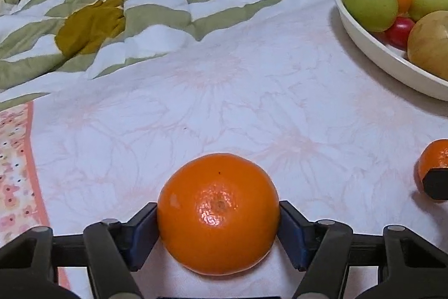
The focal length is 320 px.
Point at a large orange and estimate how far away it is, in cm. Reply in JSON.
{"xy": [217, 209], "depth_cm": 12.5}
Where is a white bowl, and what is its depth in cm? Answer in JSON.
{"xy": [390, 58], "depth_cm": 21.0}
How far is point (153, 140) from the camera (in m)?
0.20
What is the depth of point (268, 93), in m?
0.23
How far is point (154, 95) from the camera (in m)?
0.22
